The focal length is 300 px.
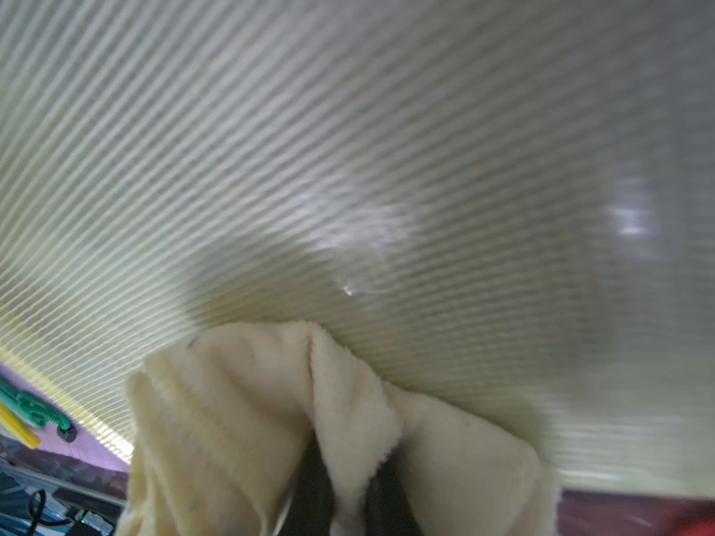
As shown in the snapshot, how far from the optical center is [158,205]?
0.247 feet

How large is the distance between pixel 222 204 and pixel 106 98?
0.032 meters

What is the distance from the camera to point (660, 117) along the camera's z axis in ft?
0.146

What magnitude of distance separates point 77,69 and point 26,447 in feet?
1.458

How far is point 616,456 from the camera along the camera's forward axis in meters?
0.079

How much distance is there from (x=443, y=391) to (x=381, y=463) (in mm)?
24

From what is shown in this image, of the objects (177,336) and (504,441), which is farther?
(177,336)

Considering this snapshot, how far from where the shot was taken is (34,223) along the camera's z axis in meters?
0.094

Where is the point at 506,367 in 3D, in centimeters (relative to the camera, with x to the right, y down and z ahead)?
(3.5, 2.2, 7.2)

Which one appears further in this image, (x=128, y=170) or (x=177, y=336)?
(x=177, y=336)

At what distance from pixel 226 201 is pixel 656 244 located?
83mm

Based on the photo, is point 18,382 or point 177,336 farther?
point 18,382

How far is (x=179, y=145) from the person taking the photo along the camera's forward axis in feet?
0.213

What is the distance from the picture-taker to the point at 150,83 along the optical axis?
0.059 m

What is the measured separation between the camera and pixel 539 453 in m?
0.084

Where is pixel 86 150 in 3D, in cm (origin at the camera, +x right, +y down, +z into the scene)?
(-6.9, -2.8, 7.3)

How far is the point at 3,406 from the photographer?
0.709 ft

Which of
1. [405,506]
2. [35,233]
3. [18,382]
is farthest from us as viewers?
[18,382]

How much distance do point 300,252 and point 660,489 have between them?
0.108 m

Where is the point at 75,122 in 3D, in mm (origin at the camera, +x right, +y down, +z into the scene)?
(-68, -33, 69)

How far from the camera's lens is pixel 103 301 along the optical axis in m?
0.106

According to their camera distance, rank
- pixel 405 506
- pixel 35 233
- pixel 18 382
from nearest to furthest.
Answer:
pixel 405 506 < pixel 35 233 < pixel 18 382

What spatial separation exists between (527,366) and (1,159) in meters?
0.152
